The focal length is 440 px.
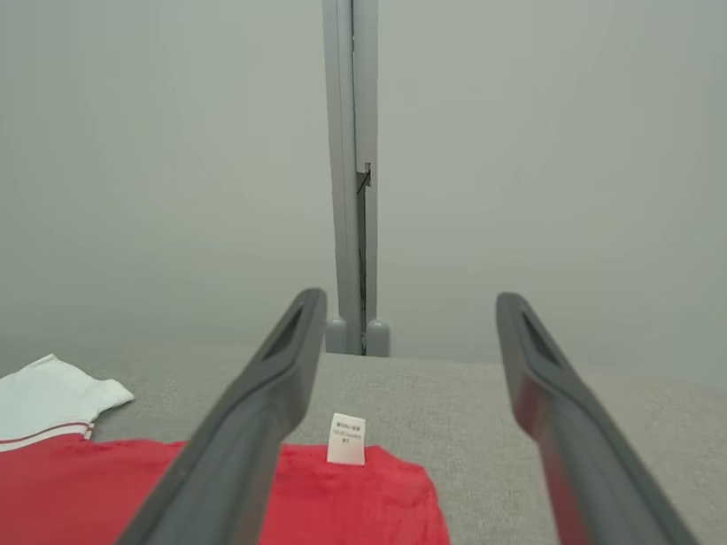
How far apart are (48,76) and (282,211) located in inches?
14.88

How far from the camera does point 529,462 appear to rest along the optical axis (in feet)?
0.982

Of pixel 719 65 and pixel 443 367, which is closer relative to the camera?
pixel 443 367

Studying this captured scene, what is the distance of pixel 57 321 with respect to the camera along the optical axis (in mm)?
852

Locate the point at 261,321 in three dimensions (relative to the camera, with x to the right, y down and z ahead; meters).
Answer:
(-0.171, 0.083, 0.757)

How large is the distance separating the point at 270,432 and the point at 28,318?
0.996 m

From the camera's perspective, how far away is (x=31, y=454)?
31.6 centimetres

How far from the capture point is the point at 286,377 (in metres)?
0.081

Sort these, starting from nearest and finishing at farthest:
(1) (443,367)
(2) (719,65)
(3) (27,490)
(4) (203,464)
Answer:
(4) (203,464) < (3) (27,490) < (1) (443,367) < (2) (719,65)

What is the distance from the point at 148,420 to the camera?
35.6cm

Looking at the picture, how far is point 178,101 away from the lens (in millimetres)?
633

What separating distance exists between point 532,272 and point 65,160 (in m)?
0.732

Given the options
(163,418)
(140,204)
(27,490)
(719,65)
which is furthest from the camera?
(140,204)

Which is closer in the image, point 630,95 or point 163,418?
point 163,418

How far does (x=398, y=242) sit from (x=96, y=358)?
0.396 meters

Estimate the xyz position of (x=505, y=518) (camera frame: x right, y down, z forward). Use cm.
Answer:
(8.9, 15.5, 25.9)

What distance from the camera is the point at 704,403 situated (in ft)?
1.159

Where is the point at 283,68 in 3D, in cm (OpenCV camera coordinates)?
(-10.4, -26.9, 58.6)

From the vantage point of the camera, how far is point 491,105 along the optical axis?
0.546 m

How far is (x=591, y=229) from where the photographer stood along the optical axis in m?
0.581

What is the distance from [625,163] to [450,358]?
39.9 cm

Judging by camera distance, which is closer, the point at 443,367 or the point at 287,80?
the point at 443,367

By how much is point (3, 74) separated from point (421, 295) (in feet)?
2.282
